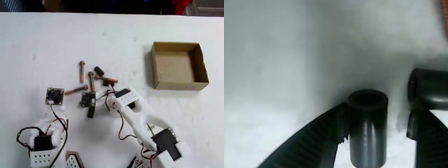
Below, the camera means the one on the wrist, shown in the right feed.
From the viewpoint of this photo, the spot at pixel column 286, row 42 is 9.8 centimetres away.
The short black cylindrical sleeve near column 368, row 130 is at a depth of 10.3 centimetres.
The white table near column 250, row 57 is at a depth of 9.9 centimetres.
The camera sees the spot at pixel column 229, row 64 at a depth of 10.0 centimetres.
